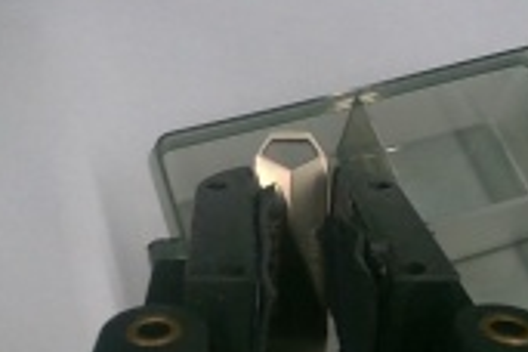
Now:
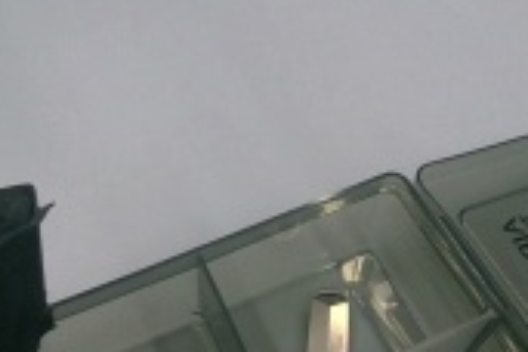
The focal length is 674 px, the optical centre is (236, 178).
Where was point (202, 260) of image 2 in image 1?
[359, 101]
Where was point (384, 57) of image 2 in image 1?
out of view
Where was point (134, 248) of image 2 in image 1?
[273, 96]
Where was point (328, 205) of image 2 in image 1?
[468, 68]
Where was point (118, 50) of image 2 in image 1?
out of view
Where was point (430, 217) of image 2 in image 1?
out of view
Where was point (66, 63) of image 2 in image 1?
out of view
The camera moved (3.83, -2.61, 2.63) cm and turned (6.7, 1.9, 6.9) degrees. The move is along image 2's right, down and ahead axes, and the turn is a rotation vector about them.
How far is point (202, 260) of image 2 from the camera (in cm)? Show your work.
Match in image 1: (359, 101)
Lens distortion: small
Corrected for the turn = (359, 101) rotated by (-6.7, -1.9, -6.9) degrees = (330, 167)
Parallax in x = 330 − 202 = 128 px
Pixels from centre = 330 − 236 = 94 px
Depth = (focal length × move right − pixels from centre × move ahead) / parallax = (674 × 3.83 − 94 × 2.63) / 128 = (2581.42 − 247.22) / 128 = 2334.2 / 128 = 18.2 cm
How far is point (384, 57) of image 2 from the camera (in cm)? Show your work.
Match in image 1: out of view, so can't triangulate
Depth ≈ 28.4 cm
